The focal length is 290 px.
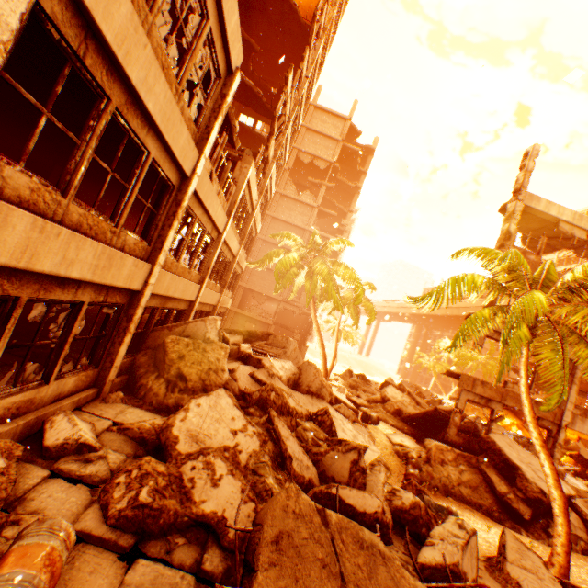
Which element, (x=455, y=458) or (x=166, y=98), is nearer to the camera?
(x=166, y=98)

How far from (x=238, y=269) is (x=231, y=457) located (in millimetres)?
16089

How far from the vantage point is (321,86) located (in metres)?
38.0

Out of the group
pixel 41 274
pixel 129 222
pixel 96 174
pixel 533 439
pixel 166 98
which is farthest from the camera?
pixel 129 222

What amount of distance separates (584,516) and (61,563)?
1434 centimetres

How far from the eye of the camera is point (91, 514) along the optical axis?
12.8 feet

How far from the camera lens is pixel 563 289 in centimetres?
868

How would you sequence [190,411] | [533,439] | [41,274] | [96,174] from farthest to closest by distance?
[96,174]
[533,439]
[190,411]
[41,274]

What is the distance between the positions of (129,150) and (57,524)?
7863 millimetres

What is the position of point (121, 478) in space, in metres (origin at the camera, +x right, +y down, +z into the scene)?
(-2.56, 2.74, 4.38)

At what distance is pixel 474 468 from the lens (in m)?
11.5

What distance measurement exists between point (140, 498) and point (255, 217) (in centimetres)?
1675

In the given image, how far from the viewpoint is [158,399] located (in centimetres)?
742

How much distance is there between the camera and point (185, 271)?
9.91 m

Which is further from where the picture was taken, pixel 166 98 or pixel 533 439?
pixel 533 439

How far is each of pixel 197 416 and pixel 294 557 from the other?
333 centimetres

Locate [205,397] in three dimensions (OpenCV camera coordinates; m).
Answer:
(-1.91, 2.23, 6.35)

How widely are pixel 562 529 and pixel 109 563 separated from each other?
10.2 m

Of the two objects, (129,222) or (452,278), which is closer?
(452,278)

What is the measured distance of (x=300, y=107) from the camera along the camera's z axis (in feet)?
68.1

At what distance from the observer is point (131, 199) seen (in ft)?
18.2

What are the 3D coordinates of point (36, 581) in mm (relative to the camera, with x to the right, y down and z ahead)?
(-2202, 2453, 2512)

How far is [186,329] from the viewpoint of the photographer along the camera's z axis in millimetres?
8820
